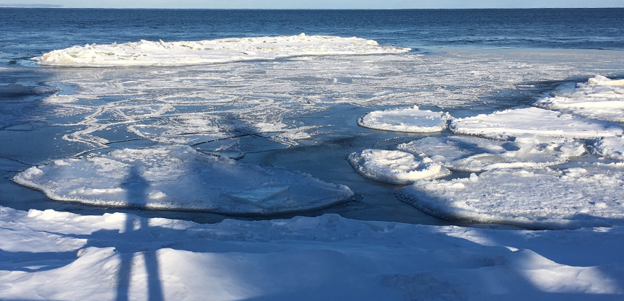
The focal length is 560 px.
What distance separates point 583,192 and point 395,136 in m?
2.73

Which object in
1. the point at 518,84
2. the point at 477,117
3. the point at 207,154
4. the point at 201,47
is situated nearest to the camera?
the point at 207,154

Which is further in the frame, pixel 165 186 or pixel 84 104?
pixel 84 104

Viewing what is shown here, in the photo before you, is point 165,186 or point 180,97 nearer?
point 165,186

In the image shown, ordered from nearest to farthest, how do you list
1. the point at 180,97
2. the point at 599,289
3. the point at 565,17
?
1. the point at 599,289
2. the point at 180,97
3. the point at 565,17

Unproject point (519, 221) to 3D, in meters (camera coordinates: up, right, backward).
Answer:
(-0.54, 1.57, -4.34)

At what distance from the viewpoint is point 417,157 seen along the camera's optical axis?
612cm

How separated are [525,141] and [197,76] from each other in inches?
359

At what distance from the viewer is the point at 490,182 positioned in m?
5.25

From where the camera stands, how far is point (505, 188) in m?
5.07

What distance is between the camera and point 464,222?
4.40 meters

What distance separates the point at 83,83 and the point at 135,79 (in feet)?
4.23

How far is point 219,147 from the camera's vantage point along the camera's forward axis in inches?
256

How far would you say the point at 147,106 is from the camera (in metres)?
9.21

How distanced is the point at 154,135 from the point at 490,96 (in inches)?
253

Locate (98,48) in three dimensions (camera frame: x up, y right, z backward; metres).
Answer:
(3.27, -6.86, -17.83)

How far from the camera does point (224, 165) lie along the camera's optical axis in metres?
5.69

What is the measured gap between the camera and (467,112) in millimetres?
8980

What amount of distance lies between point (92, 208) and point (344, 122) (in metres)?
4.30

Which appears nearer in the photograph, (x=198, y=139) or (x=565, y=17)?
(x=198, y=139)

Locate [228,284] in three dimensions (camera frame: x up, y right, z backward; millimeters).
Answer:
(-671, -420, -2798)

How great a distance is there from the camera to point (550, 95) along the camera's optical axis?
35.0 ft

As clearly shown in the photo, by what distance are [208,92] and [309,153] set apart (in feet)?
16.4
